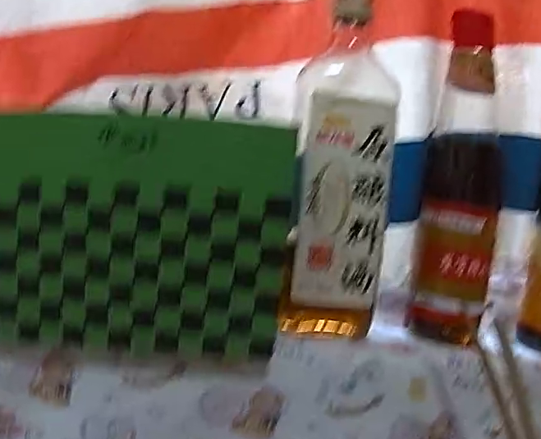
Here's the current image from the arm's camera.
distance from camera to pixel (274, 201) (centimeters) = 26.8
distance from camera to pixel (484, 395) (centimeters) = 32.6
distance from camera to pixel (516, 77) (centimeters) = 37.7
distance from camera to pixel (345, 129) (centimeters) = 32.4
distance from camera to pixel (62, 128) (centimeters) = 24.6
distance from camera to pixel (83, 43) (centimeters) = 32.1
